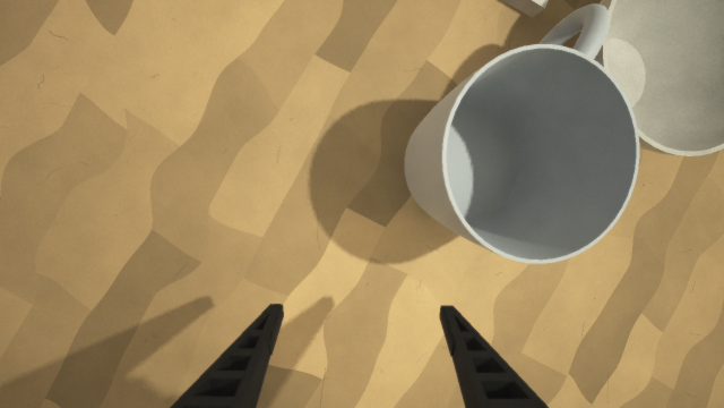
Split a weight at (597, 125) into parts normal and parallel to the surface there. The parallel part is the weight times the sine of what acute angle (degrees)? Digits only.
87

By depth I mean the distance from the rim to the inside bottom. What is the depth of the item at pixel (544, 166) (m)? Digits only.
0.071

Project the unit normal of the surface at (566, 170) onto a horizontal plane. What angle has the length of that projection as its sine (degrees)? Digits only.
85

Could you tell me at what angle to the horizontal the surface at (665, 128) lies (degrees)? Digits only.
55

